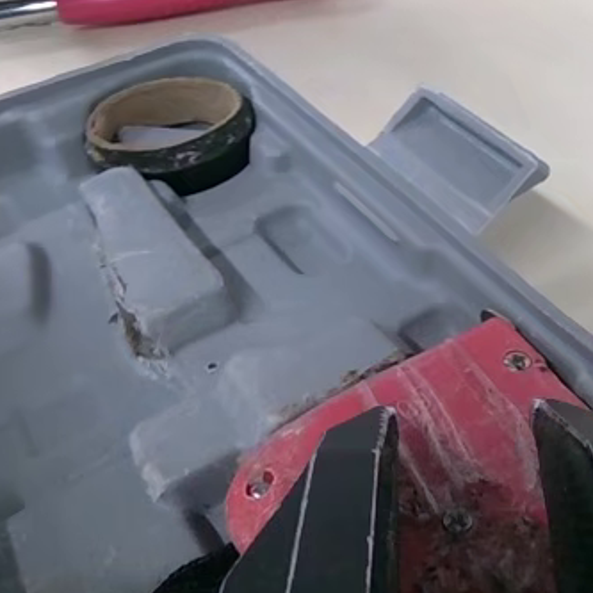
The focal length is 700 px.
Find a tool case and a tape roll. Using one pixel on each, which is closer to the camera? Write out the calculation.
Tool case: at (31, 467), depth ≈ 12.2 cm
Tape roll: at (196, 164), depth ≈ 16.1 cm
Compare the depths: 12.2 < 16.1
Closer to the camera: tool case
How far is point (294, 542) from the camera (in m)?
0.067
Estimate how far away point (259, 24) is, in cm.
22.2
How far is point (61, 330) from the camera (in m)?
0.142
